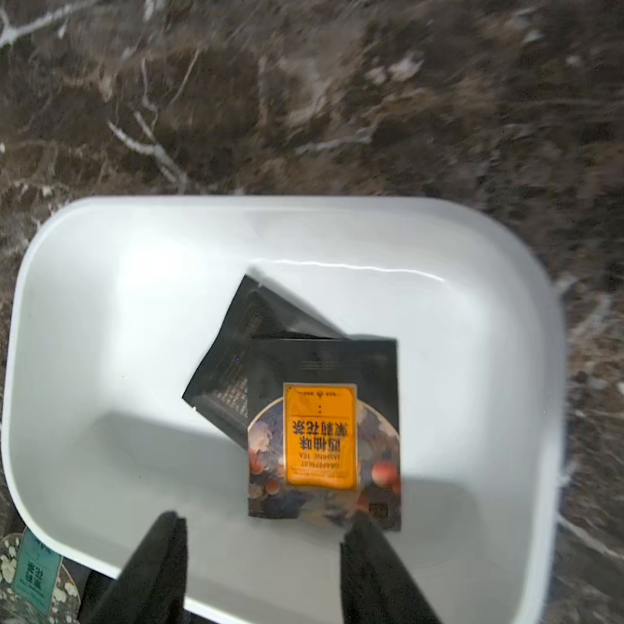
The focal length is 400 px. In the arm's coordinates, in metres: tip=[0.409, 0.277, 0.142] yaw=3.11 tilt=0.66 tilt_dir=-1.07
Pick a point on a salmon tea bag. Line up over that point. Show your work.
Salmon tea bag: pixel (324, 443)
Where the gripper would land: (340, 429)
Offset right in the image ≈ -0.008 m
Offset up in the image ≈ -0.007 m
Image right, in the arm's axes = (cos(yaw), sin(yaw)) = (cos(3.11), sin(3.11)) = (-1.000, 0.032)
Image up, in the arm's axes = (-sin(yaw), cos(yaw)) = (-0.032, -1.000)
Move = offset right × image right + offset up × image up = -0.008 × (-1.000, 0.032) + (-0.007) × (-0.032, -1.000) = (0.008, 0.007) m
Goal = tip + move = (0.409, 0.277) + (0.008, 0.007) = (0.417, 0.284) m
Length of the move = √(0.008² + 0.007²) = 0.011 m
Lined up to begin with (within 0.02 m)? 0.011 < 0.02, so yes
